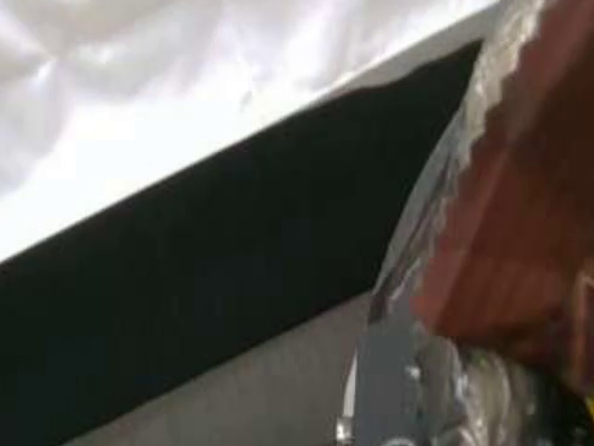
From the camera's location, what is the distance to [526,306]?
0.308 feet

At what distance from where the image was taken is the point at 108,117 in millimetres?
250

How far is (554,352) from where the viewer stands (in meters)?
0.10

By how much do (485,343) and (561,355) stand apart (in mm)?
13

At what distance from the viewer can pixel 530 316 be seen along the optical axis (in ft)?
0.31

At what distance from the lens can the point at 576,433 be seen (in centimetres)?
9.9

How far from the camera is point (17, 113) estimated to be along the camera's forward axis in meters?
0.24

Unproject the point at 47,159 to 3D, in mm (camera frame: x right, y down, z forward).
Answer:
(-95, -17, 246)

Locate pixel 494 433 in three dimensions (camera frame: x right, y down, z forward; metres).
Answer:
(0.033, 0.026, 0.094)

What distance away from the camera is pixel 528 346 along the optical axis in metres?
0.10

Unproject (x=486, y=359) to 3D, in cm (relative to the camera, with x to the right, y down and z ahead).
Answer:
(3.3, 1.8, 9.9)

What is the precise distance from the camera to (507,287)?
0.312 feet

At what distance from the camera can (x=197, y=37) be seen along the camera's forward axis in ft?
0.82

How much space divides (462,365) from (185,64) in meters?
0.18

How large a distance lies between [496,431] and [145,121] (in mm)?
192
